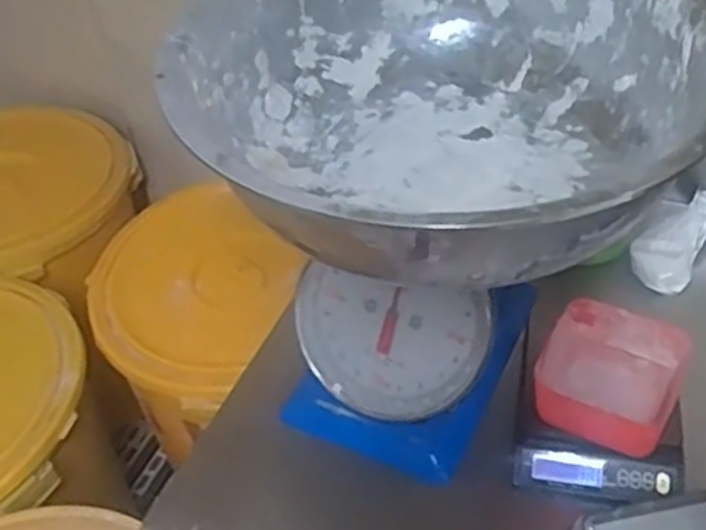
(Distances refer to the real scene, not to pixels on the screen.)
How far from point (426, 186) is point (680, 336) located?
0.991 feet

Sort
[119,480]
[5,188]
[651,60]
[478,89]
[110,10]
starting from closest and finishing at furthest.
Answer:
1. [651,60]
2. [478,89]
3. [110,10]
4. [5,188]
5. [119,480]

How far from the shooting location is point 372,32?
0.837 metres

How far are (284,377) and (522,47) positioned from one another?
0.414 metres

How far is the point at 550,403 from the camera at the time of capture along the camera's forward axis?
0.803 meters

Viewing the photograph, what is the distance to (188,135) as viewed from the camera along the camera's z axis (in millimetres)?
596

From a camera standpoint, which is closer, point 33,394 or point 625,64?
point 625,64

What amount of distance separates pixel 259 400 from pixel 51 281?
24.53 inches

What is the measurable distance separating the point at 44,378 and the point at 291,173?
0.562 metres

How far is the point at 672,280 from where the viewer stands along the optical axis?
96.0cm

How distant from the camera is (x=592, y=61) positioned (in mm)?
782

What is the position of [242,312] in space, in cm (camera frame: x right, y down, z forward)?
(-15.9, 6.7, 122.1)

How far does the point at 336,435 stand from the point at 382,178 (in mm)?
282

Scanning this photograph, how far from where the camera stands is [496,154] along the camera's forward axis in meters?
0.754

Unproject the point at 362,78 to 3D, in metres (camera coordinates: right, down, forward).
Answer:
(0.010, -0.187, 0.834)

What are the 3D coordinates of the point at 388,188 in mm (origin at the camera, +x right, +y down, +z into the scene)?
(31, -66, 725)

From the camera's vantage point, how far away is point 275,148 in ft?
2.497

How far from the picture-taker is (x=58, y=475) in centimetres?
106.3

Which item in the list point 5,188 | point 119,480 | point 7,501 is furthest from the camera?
point 119,480

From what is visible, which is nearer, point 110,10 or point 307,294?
point 307,294

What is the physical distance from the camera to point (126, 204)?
1427 millimetres

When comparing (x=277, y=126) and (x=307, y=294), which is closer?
(x=277, y=126)

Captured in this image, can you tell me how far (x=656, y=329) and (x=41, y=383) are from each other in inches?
29.96
